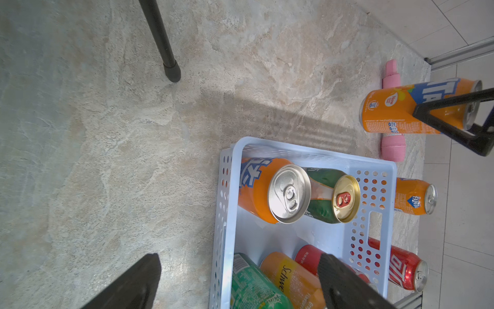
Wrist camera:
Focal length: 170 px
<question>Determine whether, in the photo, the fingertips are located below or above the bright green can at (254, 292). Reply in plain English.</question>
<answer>In the photo, the fingertips are above the bright green can at (254, 292).</answer>
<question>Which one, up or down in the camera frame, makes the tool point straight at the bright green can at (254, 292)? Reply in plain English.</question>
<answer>Move the hand down.</answer>
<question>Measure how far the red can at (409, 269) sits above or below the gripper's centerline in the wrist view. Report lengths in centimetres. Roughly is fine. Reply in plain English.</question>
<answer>Roughly 22 centimetres down.</answer>
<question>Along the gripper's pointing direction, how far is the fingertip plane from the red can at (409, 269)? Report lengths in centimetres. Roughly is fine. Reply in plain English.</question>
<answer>The red can at (409, 269): 14 centimetres.</answer>
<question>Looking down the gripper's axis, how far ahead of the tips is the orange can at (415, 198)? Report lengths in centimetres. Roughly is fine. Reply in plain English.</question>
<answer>19 centimetres from the fingertips.</answer>
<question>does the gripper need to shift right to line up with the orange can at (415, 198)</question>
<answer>Yes.</answer>
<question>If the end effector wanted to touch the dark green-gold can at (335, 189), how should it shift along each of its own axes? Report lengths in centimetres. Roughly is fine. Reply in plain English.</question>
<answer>Move the gripper 11 centimetres right, 3 centimetres down and 10 centimetres forward.</answer>
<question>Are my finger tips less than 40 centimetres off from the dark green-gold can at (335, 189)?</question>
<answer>Yes.</answer>
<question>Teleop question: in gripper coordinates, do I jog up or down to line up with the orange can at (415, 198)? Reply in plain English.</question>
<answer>To aim directly at the orange can at (415, 198), the end effector must shift, in its own frame, down.</answer>
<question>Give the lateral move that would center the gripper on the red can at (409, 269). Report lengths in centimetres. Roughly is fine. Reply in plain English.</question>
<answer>Approximately 31 centimetres right.</answer>
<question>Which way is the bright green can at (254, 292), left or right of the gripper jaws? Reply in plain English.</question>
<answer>From what I can see, right.</answer>
